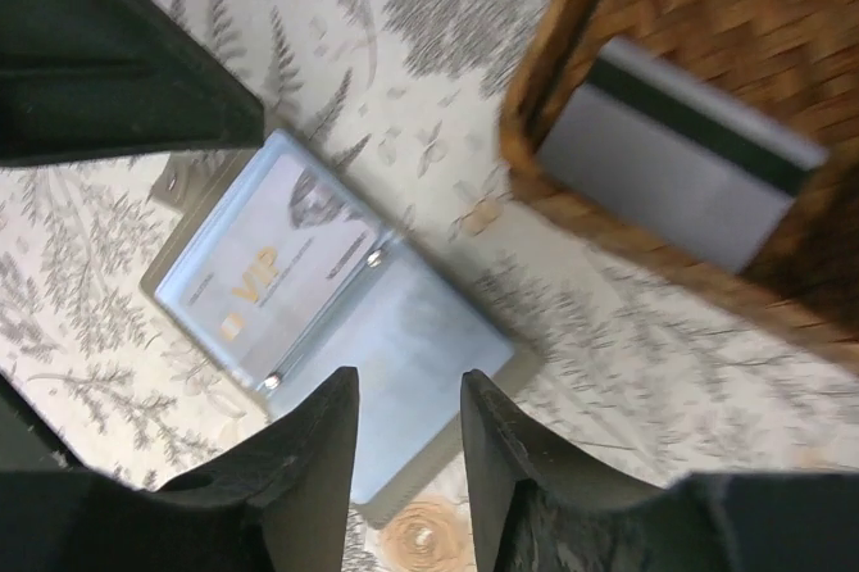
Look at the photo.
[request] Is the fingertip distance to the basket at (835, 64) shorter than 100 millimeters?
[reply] No.
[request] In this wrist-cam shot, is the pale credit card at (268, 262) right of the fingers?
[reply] No.
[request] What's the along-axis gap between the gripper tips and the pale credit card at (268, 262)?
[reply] Around 9.1 centimeters.
